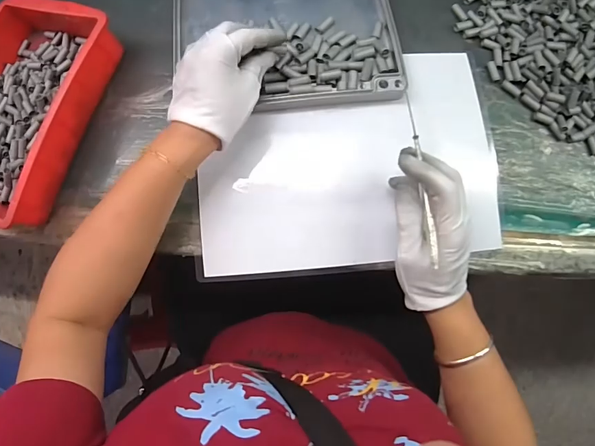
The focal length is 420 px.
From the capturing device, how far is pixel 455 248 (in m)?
0.318

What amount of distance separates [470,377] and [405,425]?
0.455ft

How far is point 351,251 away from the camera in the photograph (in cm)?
39.0

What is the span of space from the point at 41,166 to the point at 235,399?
0.295m

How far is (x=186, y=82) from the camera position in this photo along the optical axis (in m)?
0.322

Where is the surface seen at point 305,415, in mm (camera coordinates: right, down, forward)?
(7, 121, 246)

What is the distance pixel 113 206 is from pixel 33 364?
145mm

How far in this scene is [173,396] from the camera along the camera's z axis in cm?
23.9

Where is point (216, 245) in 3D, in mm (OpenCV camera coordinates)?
(-78, 22, 398)

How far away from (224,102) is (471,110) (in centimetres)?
25.5

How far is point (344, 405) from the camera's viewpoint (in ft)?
0.849

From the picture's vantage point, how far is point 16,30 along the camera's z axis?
41.2 cm

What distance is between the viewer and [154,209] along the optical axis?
334 mm

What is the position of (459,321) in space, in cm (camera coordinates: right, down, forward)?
(14.4, 8.6, 34.6)

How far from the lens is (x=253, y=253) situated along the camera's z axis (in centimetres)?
39.6

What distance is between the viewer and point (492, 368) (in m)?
0.338
